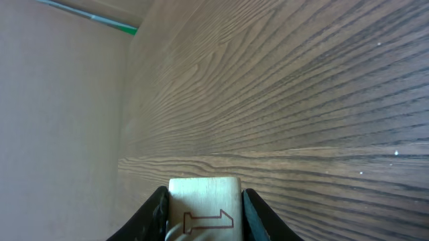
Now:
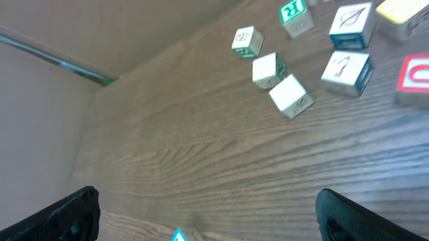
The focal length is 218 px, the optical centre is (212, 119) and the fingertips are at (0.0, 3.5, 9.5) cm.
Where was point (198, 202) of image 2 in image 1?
[274, 104]
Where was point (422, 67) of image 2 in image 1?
out of view
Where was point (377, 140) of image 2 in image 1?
out of view
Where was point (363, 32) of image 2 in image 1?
out of view
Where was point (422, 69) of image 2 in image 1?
out of view
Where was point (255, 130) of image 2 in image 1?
out of view
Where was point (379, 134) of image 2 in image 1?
out of view
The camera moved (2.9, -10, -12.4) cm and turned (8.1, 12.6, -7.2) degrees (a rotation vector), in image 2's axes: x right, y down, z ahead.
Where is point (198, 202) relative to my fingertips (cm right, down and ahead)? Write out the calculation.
In image 1: (274, 104)
Lens distortion: small
Corrected for the turn = (274, 104) rotated by (-8.1, -12.6, 7.2) degrees = (224, 140)
Disparity in y = 140 - 202 = -62 px
Pixels from centre = 140 - 119 = 21 px
Depth = (focal length * move down - pixels from centre * move ahead) / disparity = (218 * (-10) - 21 * (-12.4)) / (-62) = (-2180 - (-260.4)) / (-62) = -1919.6 / (-62) = 31.0 cm
Right of the camera = (x - centre x) * depth / focal length = (198 - 212) * 31.0 / 218 = -2.0 cm
Down from the camera = (y - centre y) * depth / focal length = (202 - 119) * 31.0 / 218 = 11.8 cm
From the fingertips = (right, down, depth) - fingertips = (-2.0, 11.8, 31.0) - (0.0, 3.5, 9.5) = (-2.0, 8.3, 21.5) cm
Between the fingers? no
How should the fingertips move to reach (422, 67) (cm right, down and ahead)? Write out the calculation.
In image 1: out of view, so can't triangulate
Depth by eye ≈ 15.9 cm
Right of the camera ≈ 15.5 cm
Down from the camera ≈ -3.8 cm
From the fingertips = (right, down, depth) - fingertips = (15.5, -3.8, 15.9) - (0.0, 3.5, 9.5) = (15.5, -7.3, 6.4) cm
Between the fingers? no
